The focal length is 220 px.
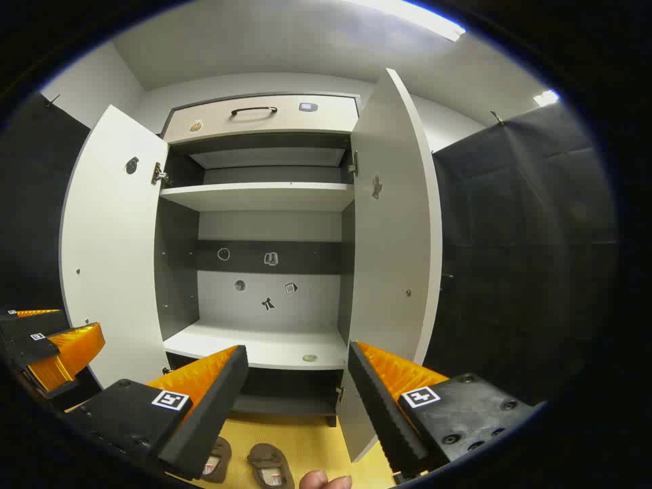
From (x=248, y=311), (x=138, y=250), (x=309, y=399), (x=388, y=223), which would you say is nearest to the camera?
(x=388, y=223)

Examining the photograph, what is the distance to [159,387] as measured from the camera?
61 millimetres

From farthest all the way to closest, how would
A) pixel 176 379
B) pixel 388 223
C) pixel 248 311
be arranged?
pixel 248 311
pixel 388 223
pixel 176 379

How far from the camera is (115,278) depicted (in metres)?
0.25

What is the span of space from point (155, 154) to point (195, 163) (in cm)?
23.9

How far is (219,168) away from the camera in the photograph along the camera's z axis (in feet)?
2.14

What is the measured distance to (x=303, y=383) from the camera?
55.7cm

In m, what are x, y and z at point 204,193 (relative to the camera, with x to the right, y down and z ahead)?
(-0.274, -0.137, 0.431)

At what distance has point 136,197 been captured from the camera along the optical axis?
30.2 cm

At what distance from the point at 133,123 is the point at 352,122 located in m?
0.49

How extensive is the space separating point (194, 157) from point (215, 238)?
1.056ft

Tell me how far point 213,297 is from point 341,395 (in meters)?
0.55

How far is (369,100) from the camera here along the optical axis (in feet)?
0.97

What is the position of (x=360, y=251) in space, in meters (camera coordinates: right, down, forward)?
(0.066, 0.015, 0.409)

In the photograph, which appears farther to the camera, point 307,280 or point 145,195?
point 307,280

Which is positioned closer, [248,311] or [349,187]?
[349,187]

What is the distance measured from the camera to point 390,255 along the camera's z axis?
0.906ft

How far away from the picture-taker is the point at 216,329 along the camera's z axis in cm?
57.8

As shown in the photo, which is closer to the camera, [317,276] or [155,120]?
[317,276]

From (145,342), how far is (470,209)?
131.6 cm

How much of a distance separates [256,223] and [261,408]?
2.153ft

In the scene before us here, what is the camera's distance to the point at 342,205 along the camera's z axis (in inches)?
23.94

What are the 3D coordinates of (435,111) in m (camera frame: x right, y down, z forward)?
(0.929, -1.198, 1.269)
